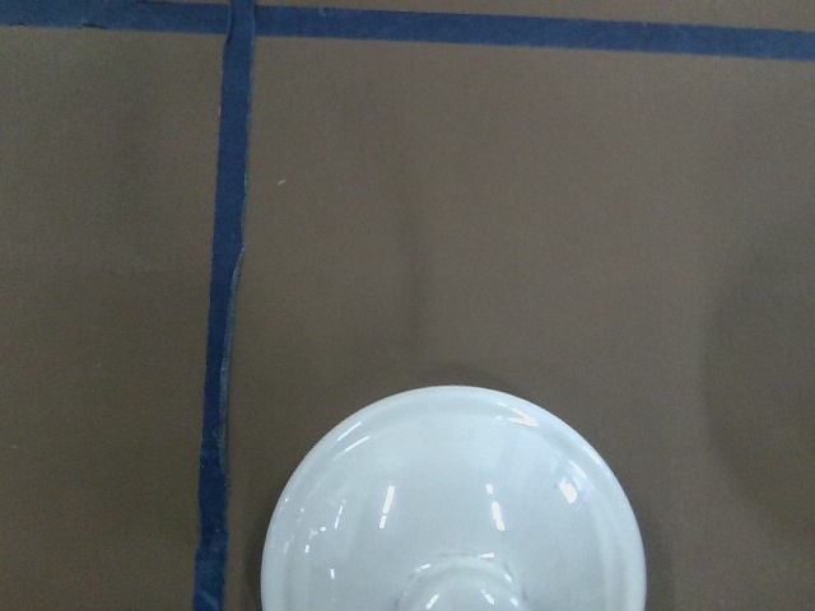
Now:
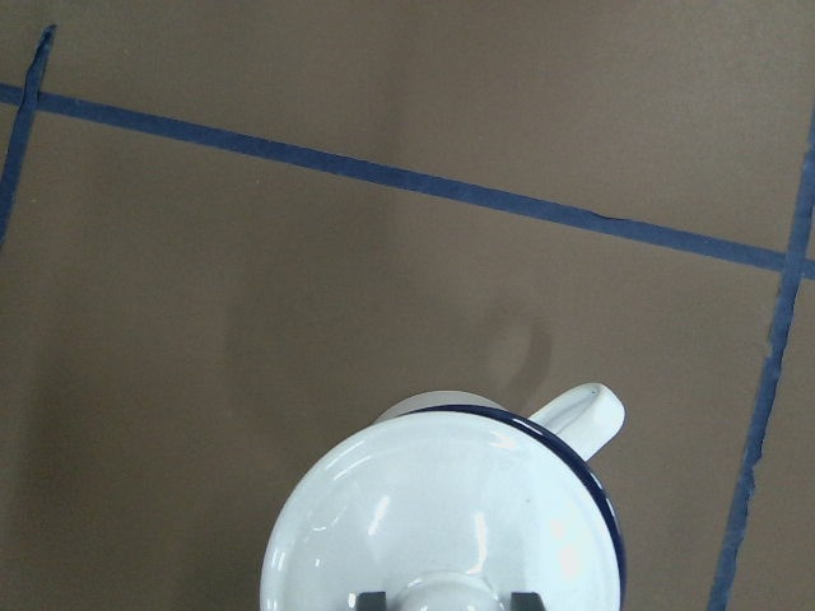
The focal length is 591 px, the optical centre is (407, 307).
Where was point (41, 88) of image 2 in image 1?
[259, 3]
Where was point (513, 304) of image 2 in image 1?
out of view
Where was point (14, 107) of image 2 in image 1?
[221, 37]
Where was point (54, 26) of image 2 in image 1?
out of view
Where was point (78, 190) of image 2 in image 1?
[349, 153]
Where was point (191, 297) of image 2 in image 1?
[572, 291]
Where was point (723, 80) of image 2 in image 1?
out of view
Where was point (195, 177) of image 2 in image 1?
[539, 100]
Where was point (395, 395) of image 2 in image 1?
out of view
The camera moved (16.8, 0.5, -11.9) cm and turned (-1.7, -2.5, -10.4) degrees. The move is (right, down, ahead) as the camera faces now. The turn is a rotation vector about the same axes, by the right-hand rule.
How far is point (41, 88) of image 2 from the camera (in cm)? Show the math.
Match in image 1: (259, 3)
Lens distortion: small
With the camera's turn undone = (259, 3) rotated by (1.7, 2.5, 10.4) degrees = (343, -37)
Shift in x = 343 - 41 = 302 px
Pixels from centre = 343 - 407 = -64 px
Depth = (focal length * move right - pixels from centre * move ahead) / shift = (591 * 16.8 - (-64) * (-11.9)) / 302 = (9928.8 - 761.6) / 302 = 9167.2 / 302 = 30.4 cm
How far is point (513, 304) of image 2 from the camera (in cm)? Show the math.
Match in image 1: out of view, so can't triangulate
Depth ~ 29.2 cm
